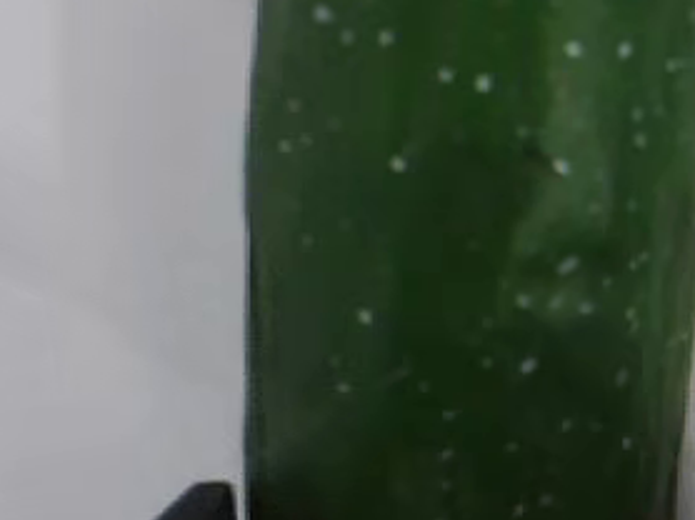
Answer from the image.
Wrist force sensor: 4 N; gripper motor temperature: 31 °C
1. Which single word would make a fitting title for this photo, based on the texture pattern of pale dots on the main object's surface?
Speckled
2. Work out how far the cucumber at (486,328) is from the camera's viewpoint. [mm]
Depth: 101 mm.
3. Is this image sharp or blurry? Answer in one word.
Blurry
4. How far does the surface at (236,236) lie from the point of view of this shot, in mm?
Approximately 156 mm.
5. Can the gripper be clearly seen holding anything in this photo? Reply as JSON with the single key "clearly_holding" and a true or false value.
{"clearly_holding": false}
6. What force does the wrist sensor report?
The wrist force sensor reports 4 N.
